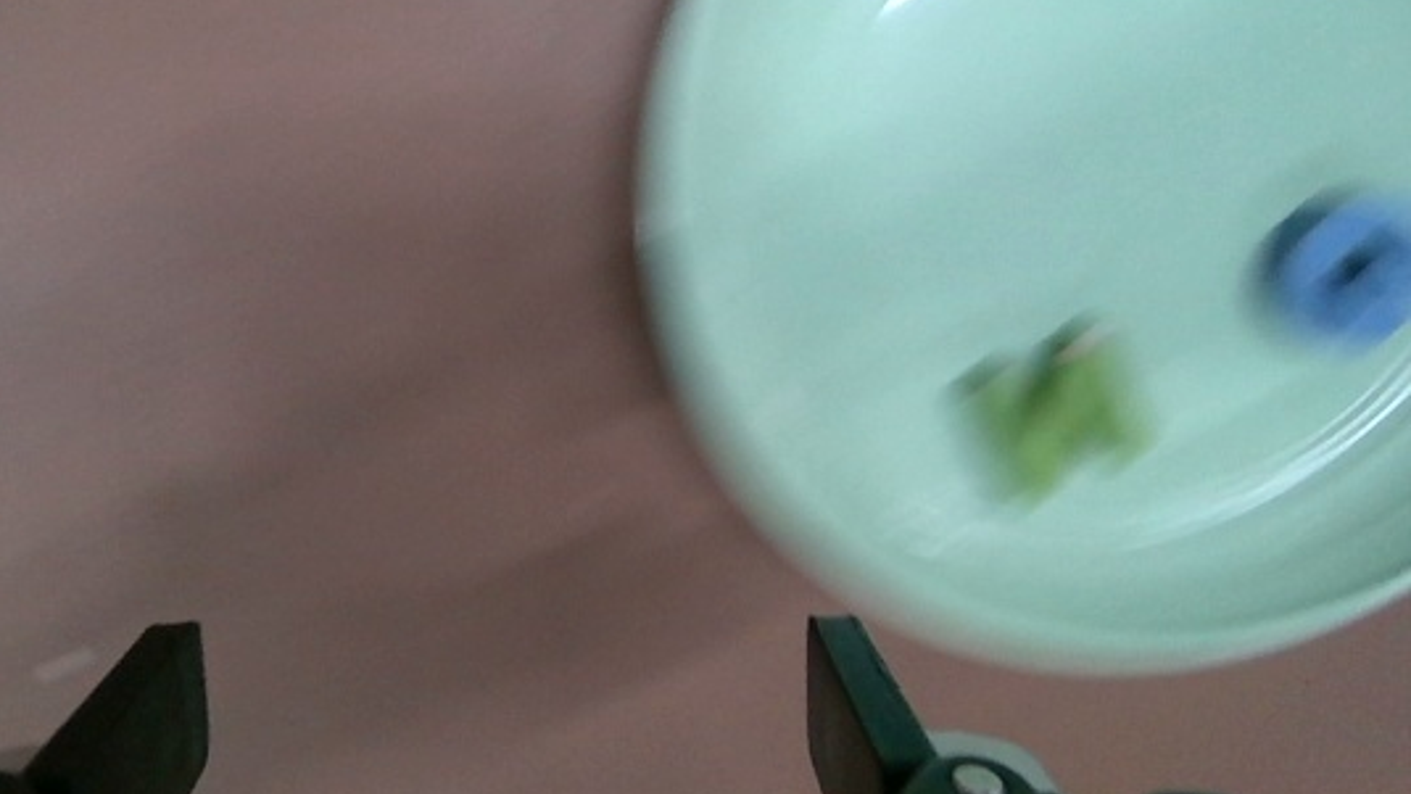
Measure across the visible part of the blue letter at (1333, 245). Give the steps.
True size ≈ 3.0 cm
Opposite edges: (1333, 193), (1333, 336)
Apparent size = 336 − 193 = 143 px
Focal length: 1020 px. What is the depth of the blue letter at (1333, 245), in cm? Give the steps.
Depth = focal length × true size / apparent size = 1020 × 3.0 / 143 = 21.4 cm
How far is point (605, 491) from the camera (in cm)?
22.8
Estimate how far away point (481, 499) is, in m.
0.228
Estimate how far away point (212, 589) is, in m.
0.233
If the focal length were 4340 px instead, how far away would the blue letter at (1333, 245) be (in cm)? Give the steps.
Depth = focal length × true size / apparent size = 4340 × 3.0 / 143 = 91.0 cm
